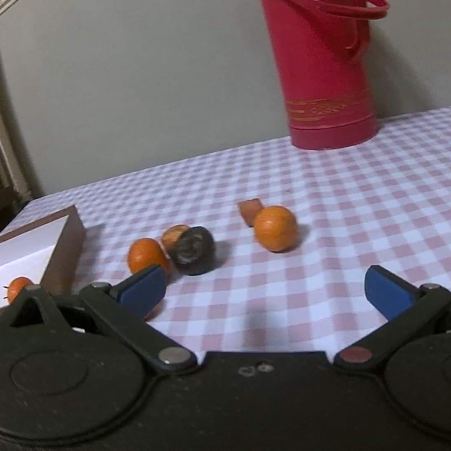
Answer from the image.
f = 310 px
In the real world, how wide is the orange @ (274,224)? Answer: 1.4 in
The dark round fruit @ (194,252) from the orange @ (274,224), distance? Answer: 2.7 in
